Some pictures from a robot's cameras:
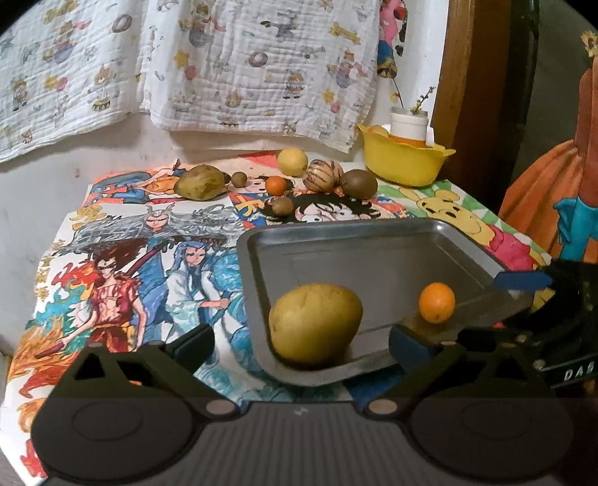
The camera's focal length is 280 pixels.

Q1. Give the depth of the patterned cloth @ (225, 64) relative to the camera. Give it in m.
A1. Around 0.380 m

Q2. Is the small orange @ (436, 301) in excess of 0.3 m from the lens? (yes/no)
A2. No

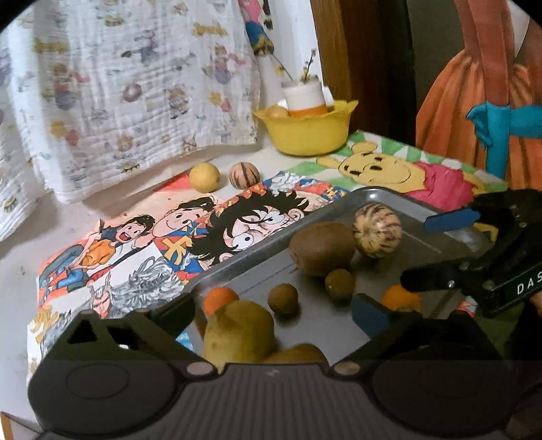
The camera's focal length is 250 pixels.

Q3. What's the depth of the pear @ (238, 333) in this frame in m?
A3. Around 0.159 m

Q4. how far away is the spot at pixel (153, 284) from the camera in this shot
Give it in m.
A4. Around 0.278 m

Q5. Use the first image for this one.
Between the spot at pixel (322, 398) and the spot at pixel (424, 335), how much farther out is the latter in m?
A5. Around 0.047 m

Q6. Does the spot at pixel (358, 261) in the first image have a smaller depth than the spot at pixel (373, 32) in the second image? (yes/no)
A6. Yes

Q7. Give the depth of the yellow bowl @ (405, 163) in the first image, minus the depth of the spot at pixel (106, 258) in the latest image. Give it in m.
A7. 0.158 m

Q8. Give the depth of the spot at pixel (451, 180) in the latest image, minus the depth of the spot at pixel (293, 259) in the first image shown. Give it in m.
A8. 0.063 m

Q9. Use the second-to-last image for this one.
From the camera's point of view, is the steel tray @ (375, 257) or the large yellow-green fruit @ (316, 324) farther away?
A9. The steel tray

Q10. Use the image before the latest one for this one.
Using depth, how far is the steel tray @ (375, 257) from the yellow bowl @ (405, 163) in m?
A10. Around 0.288 m

